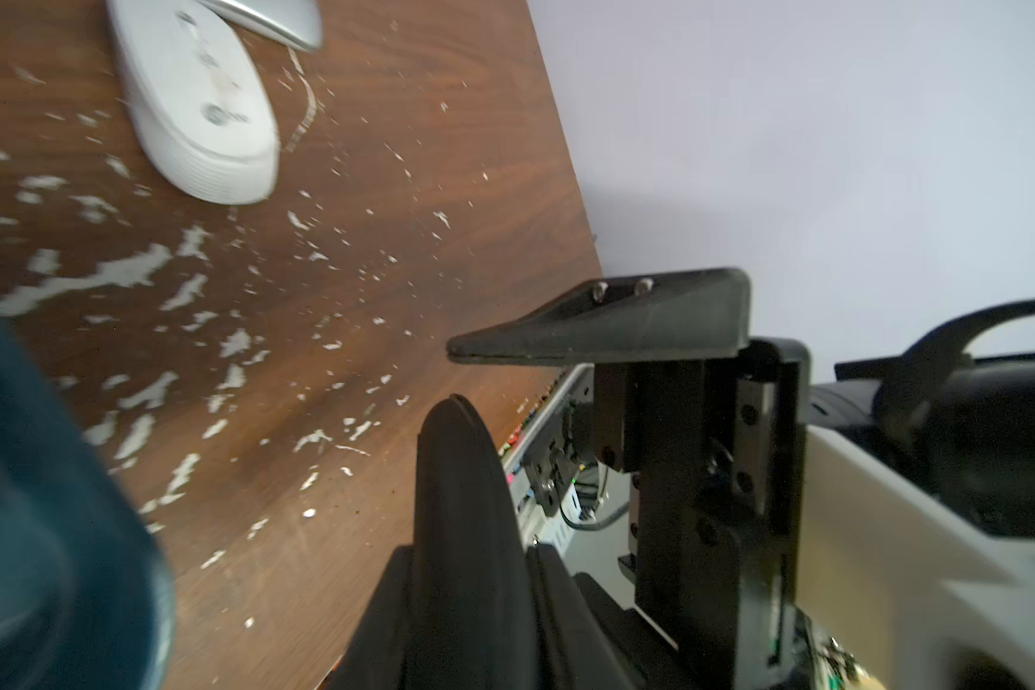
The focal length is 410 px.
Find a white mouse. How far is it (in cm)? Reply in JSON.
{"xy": [193, 90], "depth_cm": 18.2}
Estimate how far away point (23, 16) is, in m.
0.16
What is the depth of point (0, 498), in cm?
13.7
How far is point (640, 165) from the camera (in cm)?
59.1
